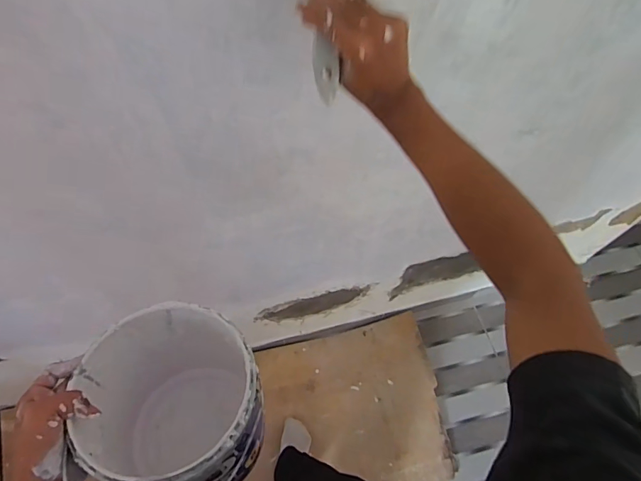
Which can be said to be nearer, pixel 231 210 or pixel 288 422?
pixel 231 210

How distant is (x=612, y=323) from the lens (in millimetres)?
1897

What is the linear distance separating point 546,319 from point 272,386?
143.8 centimetres

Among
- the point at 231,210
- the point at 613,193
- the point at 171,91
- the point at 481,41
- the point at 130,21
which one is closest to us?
the point at 130,21

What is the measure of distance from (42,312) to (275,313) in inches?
26.00

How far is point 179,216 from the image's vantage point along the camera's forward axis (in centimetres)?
80.4

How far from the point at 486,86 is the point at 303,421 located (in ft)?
4.441

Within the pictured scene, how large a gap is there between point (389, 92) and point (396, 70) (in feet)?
0.072

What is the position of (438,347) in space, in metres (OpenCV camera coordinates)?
(0.511, 0.467, 1.815)

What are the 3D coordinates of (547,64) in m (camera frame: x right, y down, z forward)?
(0.369, -0.283, 0.711)

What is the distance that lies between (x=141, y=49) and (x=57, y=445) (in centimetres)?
42.7

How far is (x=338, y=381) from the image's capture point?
1.684 meters

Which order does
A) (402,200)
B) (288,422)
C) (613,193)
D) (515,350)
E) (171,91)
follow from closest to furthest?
(515,350)
(171,91)
(402,200)
(613,193)
(288,422)

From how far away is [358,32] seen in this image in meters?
0.416

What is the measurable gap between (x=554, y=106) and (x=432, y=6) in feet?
1.282

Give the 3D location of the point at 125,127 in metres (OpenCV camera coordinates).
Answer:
(-0.265, -0.153, 0.577)

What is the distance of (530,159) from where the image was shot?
95.4 cm

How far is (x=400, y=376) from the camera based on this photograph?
165.5cm

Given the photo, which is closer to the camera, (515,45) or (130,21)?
(130,21)

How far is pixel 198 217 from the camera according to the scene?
2.691 feet

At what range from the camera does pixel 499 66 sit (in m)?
0.680

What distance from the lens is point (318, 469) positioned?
1.382 meters

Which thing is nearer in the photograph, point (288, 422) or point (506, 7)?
point (506, 7)
